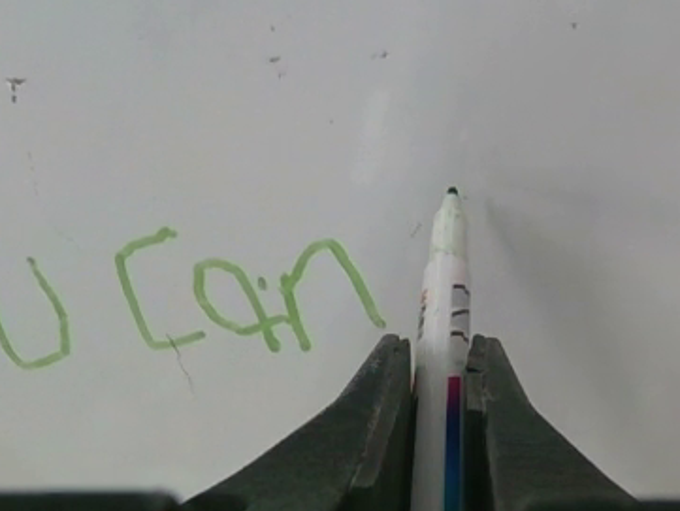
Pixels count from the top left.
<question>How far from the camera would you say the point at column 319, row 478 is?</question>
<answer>0.084 meters.</answer>
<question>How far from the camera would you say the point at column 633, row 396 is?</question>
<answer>0.227 meters.</answer>
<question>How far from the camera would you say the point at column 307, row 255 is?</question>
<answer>0.230 meters.</answer>
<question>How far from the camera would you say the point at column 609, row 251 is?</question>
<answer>0.207 meters.</answer>
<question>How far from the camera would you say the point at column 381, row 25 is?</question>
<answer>0.195 meters.</answer>
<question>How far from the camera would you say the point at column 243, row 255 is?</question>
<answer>0.235 meters.</answer>
